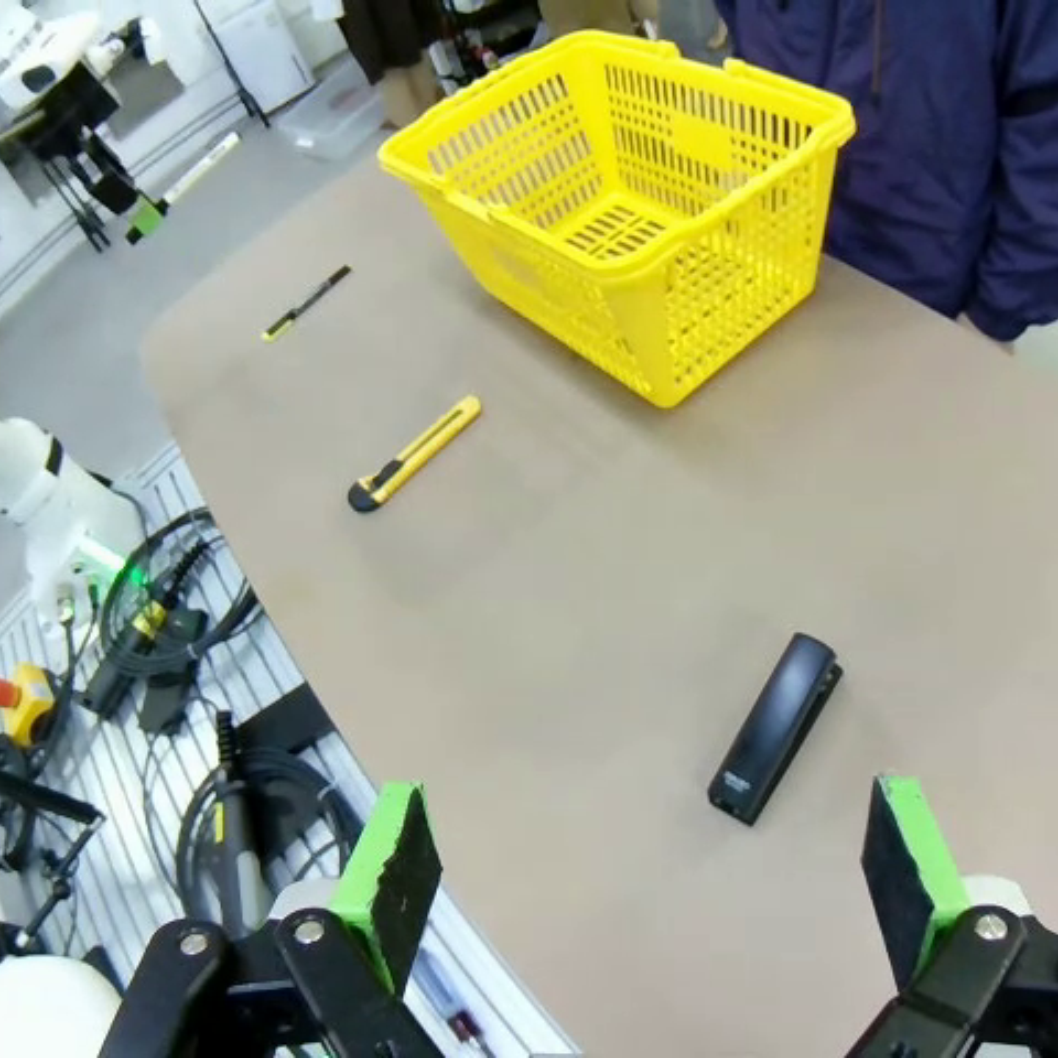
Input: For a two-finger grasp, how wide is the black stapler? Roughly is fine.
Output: The black stapler is approximately 0.04 m in width.
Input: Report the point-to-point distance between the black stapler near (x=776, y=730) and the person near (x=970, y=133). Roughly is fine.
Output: The segment joining the black stapler and the person has a length of 0.57 m.
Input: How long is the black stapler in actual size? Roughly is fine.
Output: The estimated length of the black stapler is 0.12 m.
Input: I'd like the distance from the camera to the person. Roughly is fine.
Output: The person is at a depth of 0.63 m.
